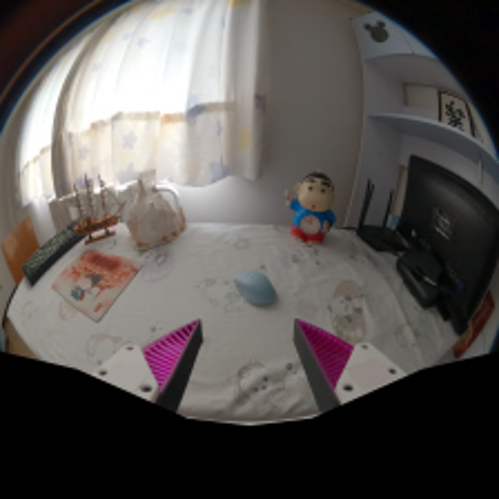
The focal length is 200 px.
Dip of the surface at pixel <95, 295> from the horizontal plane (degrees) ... 2
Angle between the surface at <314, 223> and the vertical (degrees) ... 2
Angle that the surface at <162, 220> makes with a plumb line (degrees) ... 6
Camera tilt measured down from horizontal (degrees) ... 33
